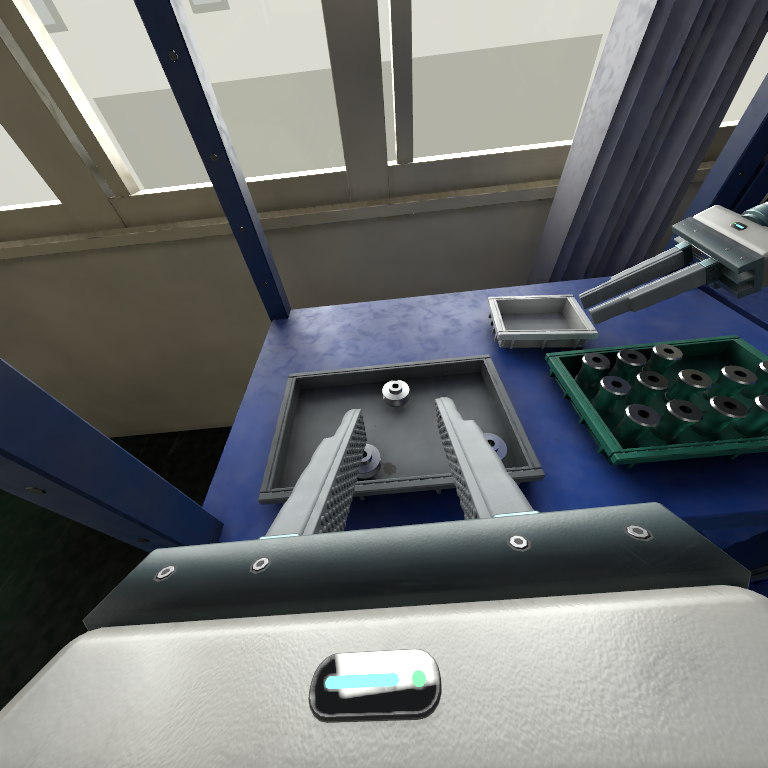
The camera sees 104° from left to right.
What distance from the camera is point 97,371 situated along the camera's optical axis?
4.620 ft

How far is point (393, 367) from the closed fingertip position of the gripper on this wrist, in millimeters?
252

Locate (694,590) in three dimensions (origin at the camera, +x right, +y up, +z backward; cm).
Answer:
(5.1, -3.4, -4.9)

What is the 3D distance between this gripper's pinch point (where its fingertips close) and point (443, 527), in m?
0.136

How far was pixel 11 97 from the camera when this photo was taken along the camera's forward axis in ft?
2.508

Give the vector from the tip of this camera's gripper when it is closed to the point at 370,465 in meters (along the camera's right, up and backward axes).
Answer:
(-0.027, -0.073, -0.147)

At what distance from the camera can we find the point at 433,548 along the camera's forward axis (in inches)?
2.58

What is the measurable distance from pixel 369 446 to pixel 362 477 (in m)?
0.038

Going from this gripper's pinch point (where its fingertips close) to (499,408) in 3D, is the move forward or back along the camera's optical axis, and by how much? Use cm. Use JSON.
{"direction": "forward", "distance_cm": 19.4}

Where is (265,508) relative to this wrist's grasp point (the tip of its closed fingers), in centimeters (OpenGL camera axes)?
(-15.1, -12.2, -14.2)

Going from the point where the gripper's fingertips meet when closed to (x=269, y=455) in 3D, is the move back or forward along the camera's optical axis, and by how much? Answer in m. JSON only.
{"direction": "forward", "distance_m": 0.157}

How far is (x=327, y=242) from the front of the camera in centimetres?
104.1

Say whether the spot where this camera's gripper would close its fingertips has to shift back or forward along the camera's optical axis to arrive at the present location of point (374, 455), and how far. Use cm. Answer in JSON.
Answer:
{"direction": "forward", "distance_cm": 15.5}

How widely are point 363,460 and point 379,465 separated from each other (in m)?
0.027

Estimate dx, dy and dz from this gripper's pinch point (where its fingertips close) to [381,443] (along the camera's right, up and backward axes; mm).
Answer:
(-15, -54, -185)

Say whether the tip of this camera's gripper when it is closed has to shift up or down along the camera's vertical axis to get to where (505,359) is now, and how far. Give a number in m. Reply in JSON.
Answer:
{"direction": "up", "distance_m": 0.065}

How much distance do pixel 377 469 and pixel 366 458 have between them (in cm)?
2.4

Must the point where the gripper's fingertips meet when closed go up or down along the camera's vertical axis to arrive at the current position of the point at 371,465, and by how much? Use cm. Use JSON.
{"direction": "down", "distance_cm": 7.3}

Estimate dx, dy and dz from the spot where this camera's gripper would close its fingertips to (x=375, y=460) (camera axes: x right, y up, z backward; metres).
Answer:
(-0.022, -0.068, -0.151)

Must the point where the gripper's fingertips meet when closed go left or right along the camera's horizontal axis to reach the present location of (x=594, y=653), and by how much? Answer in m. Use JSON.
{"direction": "right", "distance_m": 0.019}
